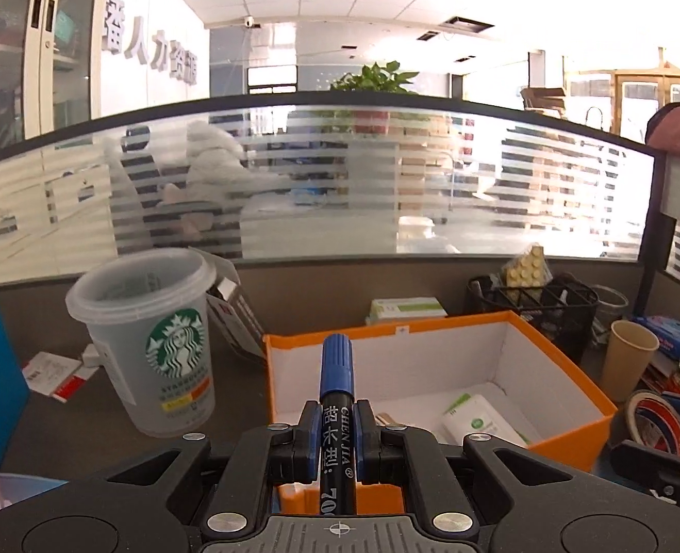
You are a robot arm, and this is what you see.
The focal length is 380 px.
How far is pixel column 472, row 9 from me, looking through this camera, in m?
3.443 m

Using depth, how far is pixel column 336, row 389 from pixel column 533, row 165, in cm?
49.6 cm

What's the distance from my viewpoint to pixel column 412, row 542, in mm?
51 mm

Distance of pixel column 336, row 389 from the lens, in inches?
5.8 in

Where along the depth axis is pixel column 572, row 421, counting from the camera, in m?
0.310 m

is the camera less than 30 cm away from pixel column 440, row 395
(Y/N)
N

